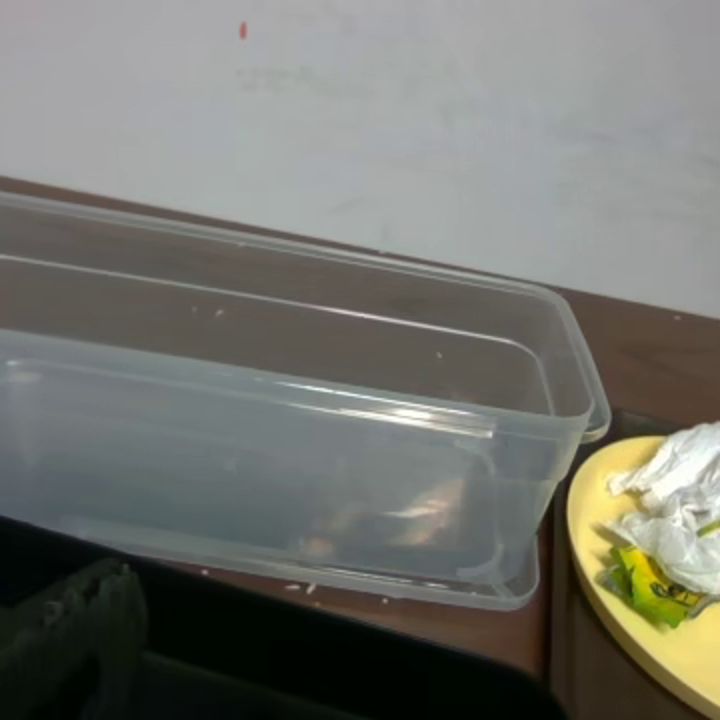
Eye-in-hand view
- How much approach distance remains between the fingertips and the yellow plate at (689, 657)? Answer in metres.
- 0.127 metres
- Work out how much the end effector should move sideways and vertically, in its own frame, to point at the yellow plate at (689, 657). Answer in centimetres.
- Right 11.3 centimetres, down 16.9 centimetres
